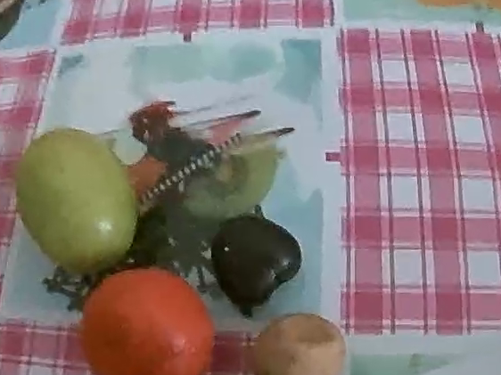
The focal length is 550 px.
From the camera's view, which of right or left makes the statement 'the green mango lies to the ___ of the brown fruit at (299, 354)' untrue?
Right
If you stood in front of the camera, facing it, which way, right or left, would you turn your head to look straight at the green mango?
Right
